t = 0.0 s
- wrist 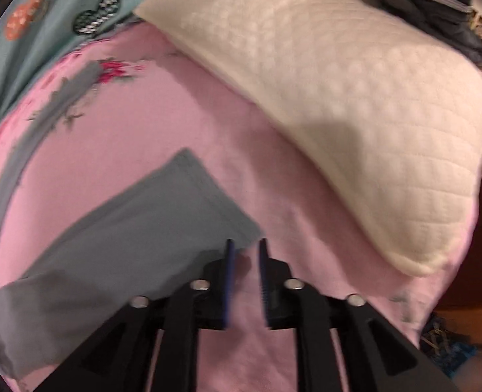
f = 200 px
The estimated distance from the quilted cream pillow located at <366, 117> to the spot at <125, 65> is 15 inches.
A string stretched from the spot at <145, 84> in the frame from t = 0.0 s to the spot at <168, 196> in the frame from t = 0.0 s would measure 8 inches.
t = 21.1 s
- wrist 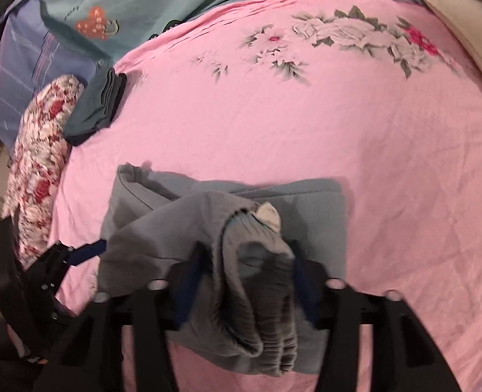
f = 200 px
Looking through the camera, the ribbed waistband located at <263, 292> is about 4 inches away.
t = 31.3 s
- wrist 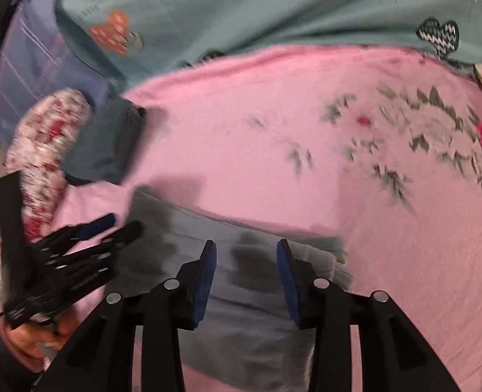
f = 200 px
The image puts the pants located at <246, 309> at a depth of 6 inches.
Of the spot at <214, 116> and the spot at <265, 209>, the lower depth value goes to the spot at <265, 209>.
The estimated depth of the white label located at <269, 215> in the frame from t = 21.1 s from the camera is 4 inches.
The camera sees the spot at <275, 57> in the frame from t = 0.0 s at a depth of 6 inches.
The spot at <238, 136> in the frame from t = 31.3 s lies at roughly 10 inches from the camera.
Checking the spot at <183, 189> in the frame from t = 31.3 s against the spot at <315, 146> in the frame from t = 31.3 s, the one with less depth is the spot at <315, 146> in the frame from t = 31.3 s.
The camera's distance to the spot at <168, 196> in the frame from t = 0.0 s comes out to 6 inches.
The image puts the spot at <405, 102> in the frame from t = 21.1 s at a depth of 5 inches.
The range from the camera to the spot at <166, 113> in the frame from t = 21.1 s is 11 inches.
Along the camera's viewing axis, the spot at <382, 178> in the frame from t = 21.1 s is 5 inches out.
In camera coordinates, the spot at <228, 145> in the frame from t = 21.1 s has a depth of 8 inches.
